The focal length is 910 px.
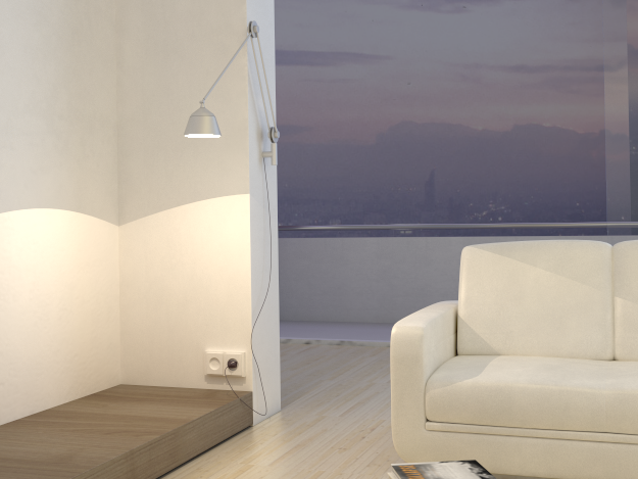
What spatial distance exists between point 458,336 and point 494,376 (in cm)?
56

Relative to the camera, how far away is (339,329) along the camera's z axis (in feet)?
24.6

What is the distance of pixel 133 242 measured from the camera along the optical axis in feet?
14.6

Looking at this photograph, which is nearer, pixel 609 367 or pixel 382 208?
pixel 609 367

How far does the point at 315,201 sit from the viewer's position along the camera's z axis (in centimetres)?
1115

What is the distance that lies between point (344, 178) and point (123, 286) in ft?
23.0

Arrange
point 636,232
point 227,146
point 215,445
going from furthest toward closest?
point 636,232
point 227,146
point 215,445

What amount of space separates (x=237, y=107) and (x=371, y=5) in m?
7.57

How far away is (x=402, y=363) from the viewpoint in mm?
3434

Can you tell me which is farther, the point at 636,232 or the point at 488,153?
the point at 488,153

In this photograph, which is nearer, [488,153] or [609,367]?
[609,367]

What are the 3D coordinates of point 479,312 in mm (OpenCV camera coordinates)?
(686, 309, 3903)

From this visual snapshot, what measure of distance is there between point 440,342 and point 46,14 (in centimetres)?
220

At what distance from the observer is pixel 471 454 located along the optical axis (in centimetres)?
336

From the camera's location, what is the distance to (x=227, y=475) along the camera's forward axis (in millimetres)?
3477

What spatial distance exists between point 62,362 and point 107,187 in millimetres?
875

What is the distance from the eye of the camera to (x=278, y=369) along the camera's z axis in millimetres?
4567

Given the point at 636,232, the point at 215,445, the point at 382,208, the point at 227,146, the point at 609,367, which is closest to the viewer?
the point at 609,367

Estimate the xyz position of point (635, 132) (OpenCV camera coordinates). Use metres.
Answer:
(2.14, -0.72, 6.12)

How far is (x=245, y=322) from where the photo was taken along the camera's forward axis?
4.26 meters

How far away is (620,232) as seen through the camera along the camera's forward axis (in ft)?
20.3

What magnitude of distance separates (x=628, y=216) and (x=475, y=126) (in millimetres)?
5931

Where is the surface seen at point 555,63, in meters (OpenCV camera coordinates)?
(3.24, -2.41, 12.36)
